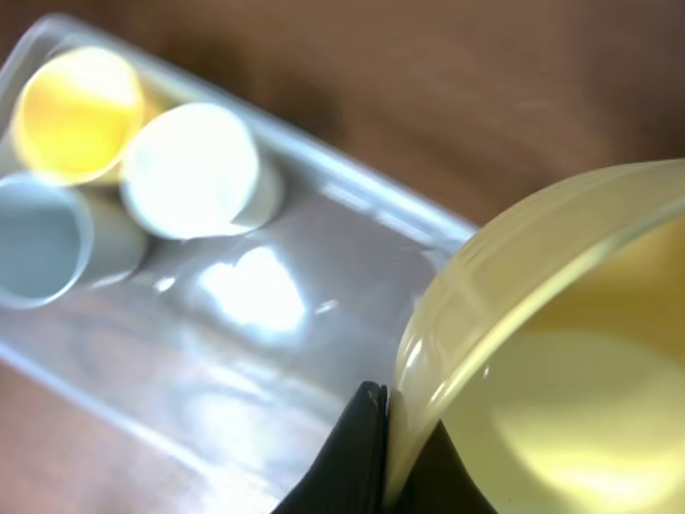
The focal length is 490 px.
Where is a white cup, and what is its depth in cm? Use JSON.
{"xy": [203, 188], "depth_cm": 27.8}
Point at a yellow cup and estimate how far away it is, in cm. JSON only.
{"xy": [84, 110], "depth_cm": 29.3}
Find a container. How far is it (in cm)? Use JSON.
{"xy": [219, 350], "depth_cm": 36.4}
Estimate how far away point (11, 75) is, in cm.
38.2
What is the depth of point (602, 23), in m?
0.344
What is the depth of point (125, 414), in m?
0.370
